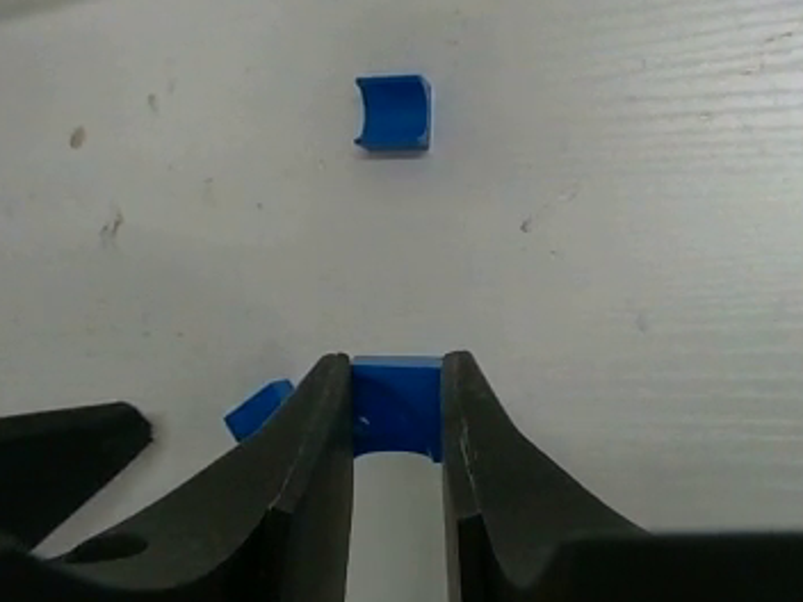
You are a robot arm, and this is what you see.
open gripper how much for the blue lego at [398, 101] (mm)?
I'd estimate 15 millimetres.
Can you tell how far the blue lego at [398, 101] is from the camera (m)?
About 0.212 metres.
